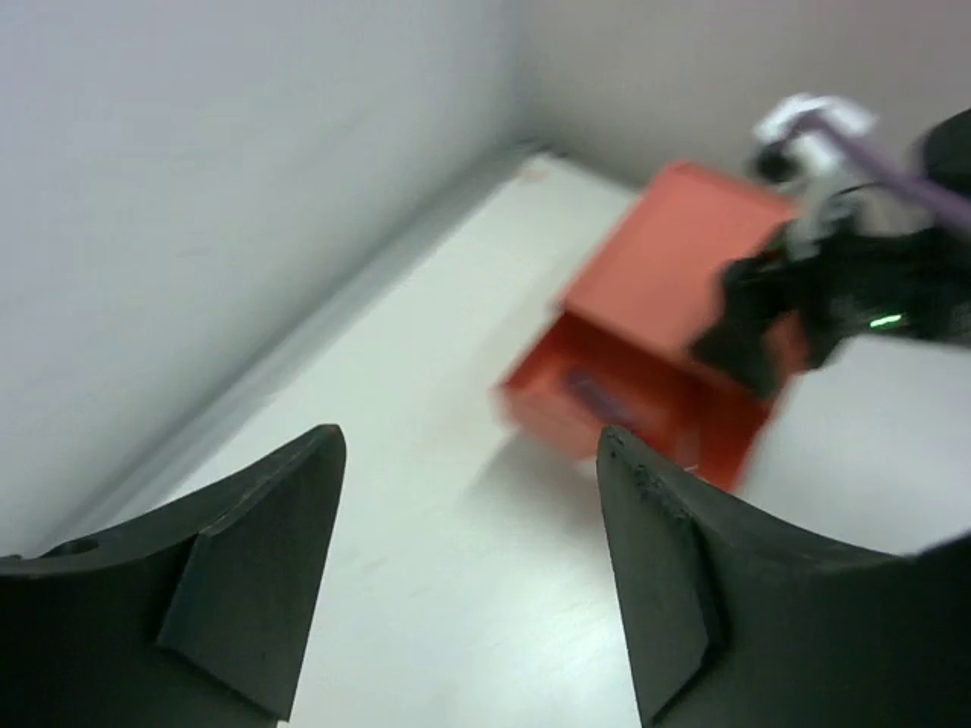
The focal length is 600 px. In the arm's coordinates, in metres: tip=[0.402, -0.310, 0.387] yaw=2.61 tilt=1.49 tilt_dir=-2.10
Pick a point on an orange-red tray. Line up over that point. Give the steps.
Orange-red tray: pixel (653, 319)
Spot straight below the gripper: (512, 669)
Gap right in the image ≈ 0.123 m
Gap up in the image ≈ 0.231 m
Image right, in the arm's axes = (cos(yaw), sin(yaw)) = (cos(2.61), sin(2.61)) = (-0.862, 0.507)
Image up, in the arm's axes = (-sin(yaw), cos(yaw)) = (-0.507, -0.862)
Move = gap right × image right + gap up × image up = 0.123 × (-0.862, 0.507) + 0.231 × (-0.507, -0.862) = (-0.223, -0.137) m
New position = tip + move = (0.402, -0.310) + (-0.223, -0.137) = (0.179, -0.447) m
Length of the move = √((-0.223)² + (-0.137)²) = 0.262 m
Already lined up (within 0.02 m)? 0.262 ≥ 0.02, so no
